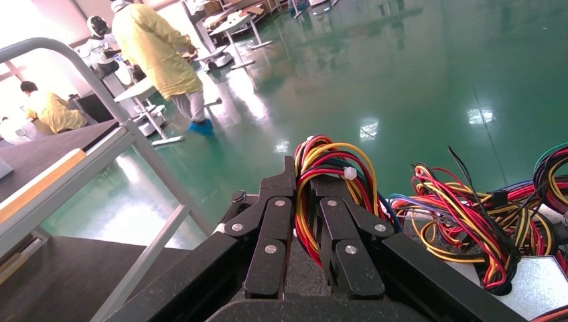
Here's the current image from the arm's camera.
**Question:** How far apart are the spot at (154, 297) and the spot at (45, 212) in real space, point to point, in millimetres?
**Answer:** 698 millimetres

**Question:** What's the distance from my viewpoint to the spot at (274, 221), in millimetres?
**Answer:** 108 millimetres

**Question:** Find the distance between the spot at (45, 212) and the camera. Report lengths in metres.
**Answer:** 0.596 metres

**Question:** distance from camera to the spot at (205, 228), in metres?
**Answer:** 0.997 metres

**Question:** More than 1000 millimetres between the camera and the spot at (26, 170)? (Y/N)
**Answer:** N

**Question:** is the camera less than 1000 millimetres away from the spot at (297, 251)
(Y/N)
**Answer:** Y

